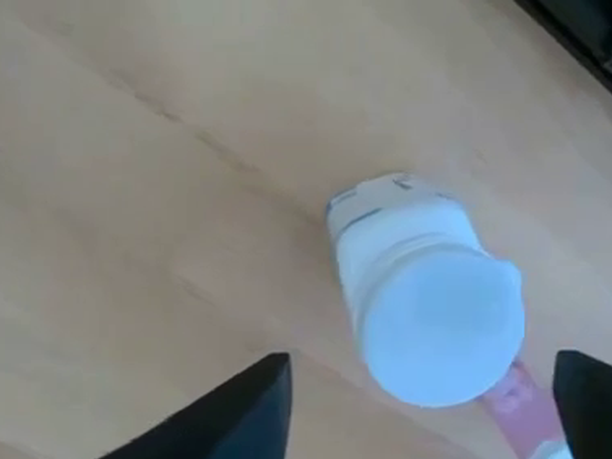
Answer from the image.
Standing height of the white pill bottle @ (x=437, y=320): 8.0 centimetres
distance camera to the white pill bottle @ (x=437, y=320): 12.0 centimetres
